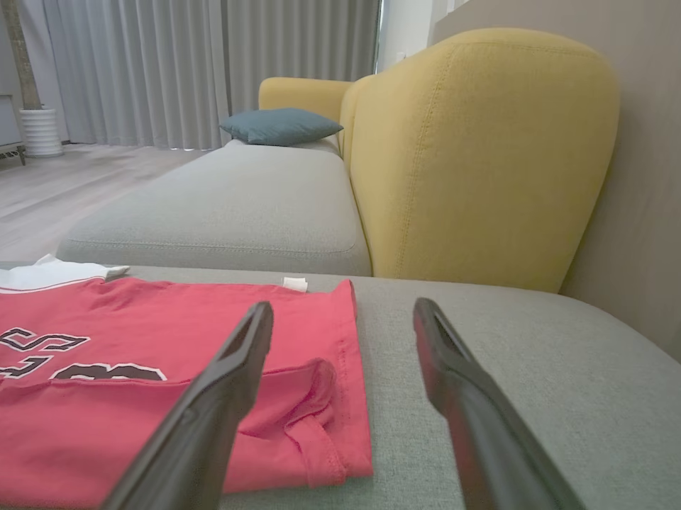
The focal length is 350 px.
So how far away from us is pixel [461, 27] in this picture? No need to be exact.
Roughly 124 centimetres.
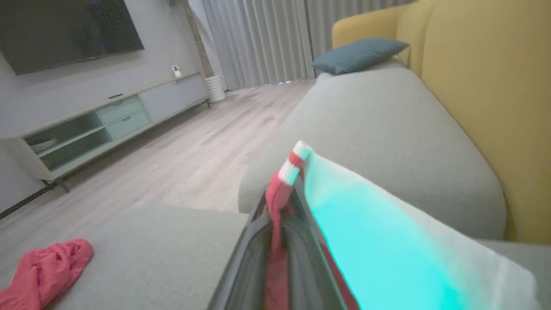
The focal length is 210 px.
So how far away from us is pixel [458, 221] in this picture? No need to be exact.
Roughly 36 centimetres.
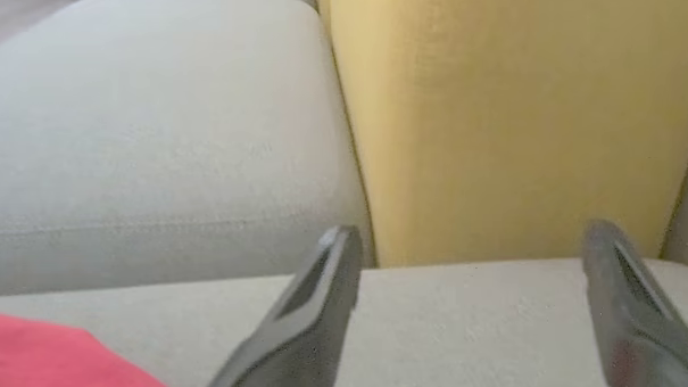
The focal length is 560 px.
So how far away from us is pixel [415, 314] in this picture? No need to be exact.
Roughly 36 centimetres.
